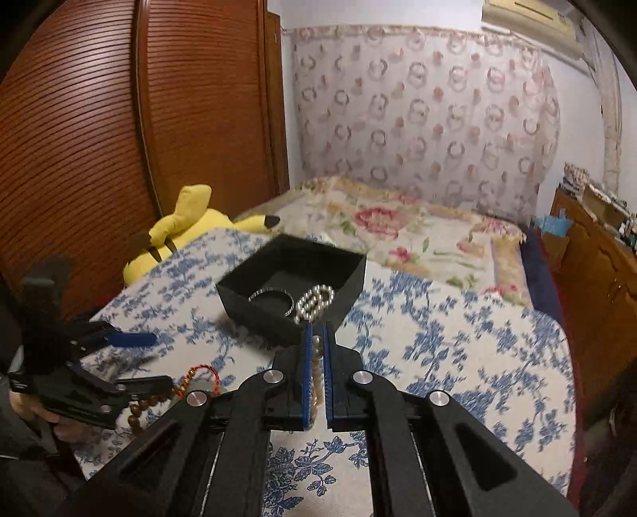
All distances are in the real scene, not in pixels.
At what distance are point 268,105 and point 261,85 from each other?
0.130 m

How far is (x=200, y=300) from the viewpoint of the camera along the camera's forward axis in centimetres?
31.9

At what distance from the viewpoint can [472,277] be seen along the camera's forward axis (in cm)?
74.4

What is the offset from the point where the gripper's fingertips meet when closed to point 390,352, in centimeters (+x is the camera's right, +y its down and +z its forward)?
(7.7, 5.3, 11.3)

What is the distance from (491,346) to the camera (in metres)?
0.227

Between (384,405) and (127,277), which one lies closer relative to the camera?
(384,405)

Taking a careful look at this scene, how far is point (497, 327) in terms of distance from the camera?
9.67 inches

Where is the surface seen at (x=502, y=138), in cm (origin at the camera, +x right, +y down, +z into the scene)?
(141.3, -99.6, 127.1)

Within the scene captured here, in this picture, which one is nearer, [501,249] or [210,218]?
[210,218]

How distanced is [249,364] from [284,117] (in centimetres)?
222.3

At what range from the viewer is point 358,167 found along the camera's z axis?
2.030 m

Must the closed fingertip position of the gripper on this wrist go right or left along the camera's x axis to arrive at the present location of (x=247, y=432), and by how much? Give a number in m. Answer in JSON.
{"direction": "left", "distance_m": 0.020}

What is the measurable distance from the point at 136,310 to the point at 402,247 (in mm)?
878

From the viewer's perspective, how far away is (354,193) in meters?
1.351

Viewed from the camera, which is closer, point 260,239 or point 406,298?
point 406,298

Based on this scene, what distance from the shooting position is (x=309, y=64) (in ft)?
5.310

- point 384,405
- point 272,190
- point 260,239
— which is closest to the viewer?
point 384,405

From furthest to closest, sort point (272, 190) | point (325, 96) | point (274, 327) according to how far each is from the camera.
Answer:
point (325, 96)
point (272, 190)
point (274, 327)

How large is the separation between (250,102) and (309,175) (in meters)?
1.328

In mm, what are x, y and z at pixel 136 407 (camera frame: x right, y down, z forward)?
(-189, 146, 173)

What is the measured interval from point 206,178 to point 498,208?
208.7 centimetres

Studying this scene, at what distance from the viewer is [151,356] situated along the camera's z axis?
238 mm

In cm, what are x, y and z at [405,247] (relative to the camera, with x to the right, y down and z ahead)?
(34.5, -8.3, 91.9)

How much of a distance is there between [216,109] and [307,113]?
1336 mm

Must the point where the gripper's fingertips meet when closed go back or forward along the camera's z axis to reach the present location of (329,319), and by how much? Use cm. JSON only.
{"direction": "forward", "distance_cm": 10.5}

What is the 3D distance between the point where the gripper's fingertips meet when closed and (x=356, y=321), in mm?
160

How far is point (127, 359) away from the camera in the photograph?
0.754ft
